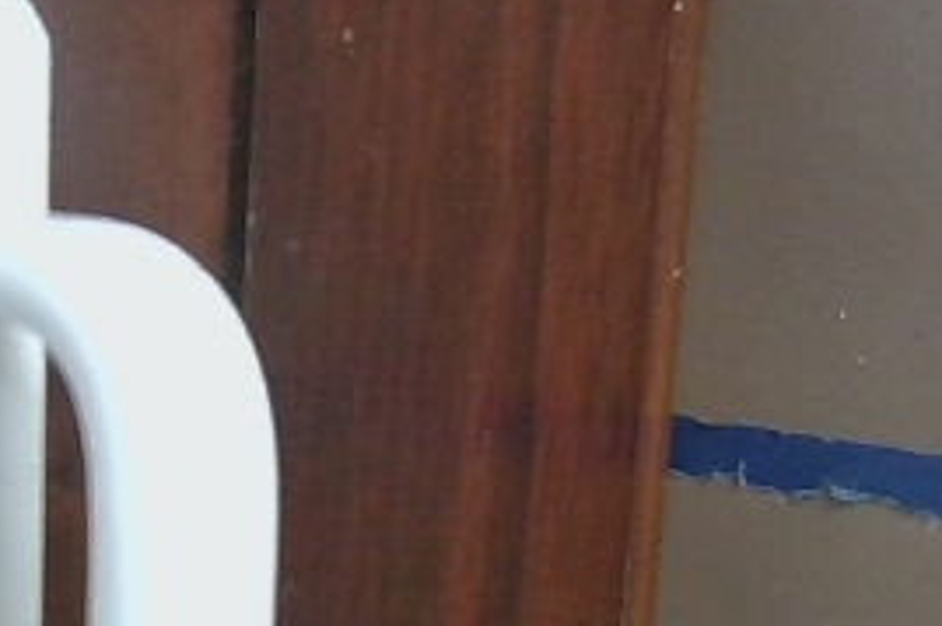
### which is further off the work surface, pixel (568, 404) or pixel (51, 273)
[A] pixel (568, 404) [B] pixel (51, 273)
B

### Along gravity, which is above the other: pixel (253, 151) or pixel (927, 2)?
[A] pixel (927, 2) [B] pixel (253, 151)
B

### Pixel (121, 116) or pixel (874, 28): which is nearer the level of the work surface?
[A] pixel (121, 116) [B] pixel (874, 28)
B

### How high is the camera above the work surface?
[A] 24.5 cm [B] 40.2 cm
A

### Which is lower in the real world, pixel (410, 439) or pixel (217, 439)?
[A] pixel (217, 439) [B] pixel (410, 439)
B

